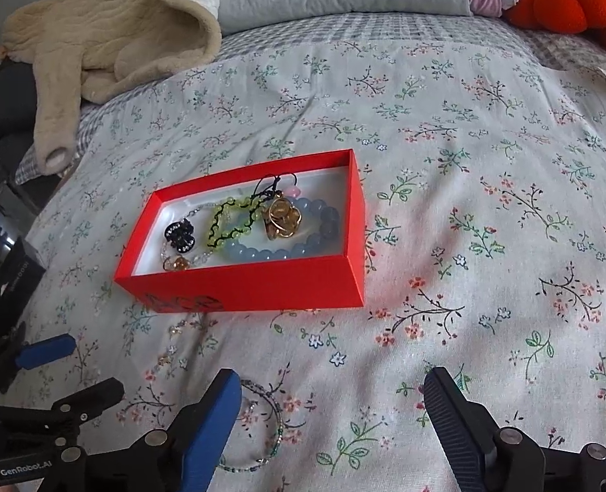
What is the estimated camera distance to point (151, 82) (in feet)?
1.930

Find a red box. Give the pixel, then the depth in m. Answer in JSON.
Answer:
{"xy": [248, 282], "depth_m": 0.191}

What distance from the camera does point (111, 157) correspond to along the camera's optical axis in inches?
19.78

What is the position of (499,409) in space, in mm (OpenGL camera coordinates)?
(111, -91, -140)

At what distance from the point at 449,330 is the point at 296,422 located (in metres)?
0.109

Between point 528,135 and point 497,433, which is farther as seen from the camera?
point 528,135

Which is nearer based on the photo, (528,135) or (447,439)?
(447,439)

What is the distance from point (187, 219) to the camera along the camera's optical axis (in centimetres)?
26.1

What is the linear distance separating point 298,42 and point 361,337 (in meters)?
0.485

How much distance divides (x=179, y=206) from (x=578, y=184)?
358mm

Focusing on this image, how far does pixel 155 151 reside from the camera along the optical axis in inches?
17.54

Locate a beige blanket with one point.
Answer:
(107, 32)

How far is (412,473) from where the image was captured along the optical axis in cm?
13.2

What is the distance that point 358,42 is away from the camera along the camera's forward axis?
0.406m

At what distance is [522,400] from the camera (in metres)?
0.138

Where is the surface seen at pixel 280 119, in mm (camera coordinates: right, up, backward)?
(-32, 167, -402)

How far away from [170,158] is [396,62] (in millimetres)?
327

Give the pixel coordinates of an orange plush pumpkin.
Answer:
(572, 1)

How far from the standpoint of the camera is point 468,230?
0.212 m

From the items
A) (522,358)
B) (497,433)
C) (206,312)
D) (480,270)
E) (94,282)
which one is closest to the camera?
(497,433)
